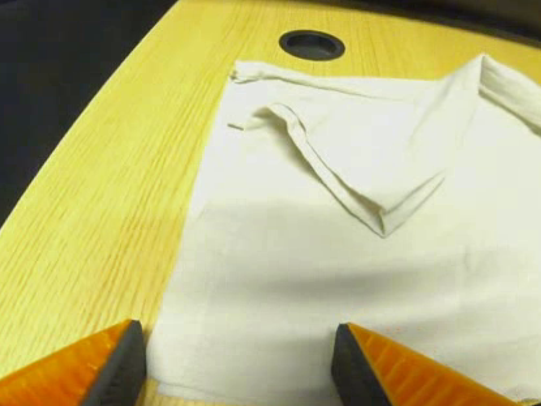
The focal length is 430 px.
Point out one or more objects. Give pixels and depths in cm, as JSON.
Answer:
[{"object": "yellow wooden table", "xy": [90, 209], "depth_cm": 19.4}]

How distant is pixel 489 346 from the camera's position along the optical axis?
15.3cm

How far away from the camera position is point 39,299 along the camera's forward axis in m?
0.159

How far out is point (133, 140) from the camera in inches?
9.00

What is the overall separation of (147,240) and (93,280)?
0.033 metres

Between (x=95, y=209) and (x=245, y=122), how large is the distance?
4.03 inches

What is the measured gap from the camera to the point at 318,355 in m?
0.153

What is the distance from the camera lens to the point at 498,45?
352 mm

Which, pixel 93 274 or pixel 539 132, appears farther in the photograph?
pixel 539 132

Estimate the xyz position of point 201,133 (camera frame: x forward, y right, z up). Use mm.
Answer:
(237, -40, 45)

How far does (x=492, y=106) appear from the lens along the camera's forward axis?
0.236 metres

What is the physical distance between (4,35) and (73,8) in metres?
0.079

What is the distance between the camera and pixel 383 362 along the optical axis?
0.124m

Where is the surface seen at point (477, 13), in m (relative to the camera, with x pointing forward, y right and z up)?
(0.355, 0.222, 0.217)

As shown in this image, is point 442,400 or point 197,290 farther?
point 197,290

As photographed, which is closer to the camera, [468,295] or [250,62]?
[468,295]

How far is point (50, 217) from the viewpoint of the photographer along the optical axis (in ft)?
0.615

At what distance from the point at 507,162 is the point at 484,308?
0.351 feet
